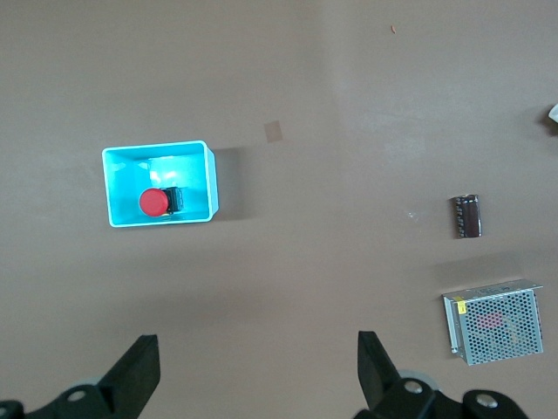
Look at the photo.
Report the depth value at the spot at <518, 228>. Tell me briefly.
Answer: Seen from the camera, the spot at <518, 228> lies at a depth of 50.8 cm.
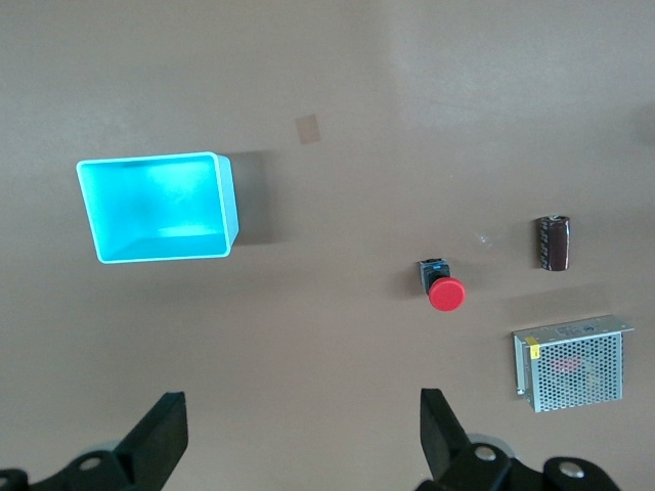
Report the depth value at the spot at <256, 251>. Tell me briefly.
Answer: Seen from the camera, the spot at <256, 251> lies at a depth of 48.8 cm.
